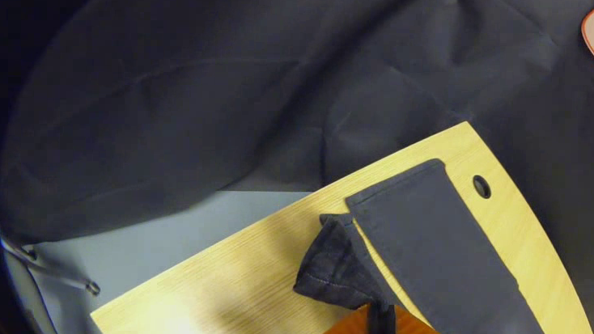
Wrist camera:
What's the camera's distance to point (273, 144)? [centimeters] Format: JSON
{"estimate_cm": 97.2}
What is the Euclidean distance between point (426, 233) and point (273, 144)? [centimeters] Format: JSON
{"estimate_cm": 74.5}
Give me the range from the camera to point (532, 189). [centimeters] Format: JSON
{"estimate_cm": 45.1}
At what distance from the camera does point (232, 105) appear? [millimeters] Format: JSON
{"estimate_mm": 699}
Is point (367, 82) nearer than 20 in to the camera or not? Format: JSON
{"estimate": false}
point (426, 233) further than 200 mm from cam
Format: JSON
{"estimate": true}
